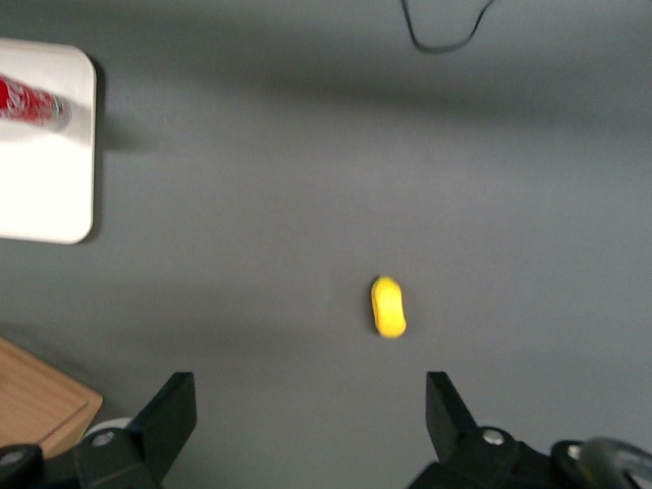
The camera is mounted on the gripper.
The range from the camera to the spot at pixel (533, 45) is 22 inches.
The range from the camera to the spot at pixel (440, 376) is 5 inches.
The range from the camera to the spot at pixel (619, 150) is 22 inches.
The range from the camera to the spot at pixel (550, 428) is 24 inches.
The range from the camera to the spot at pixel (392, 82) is 22 inches.
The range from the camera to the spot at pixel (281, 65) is 21 inches.
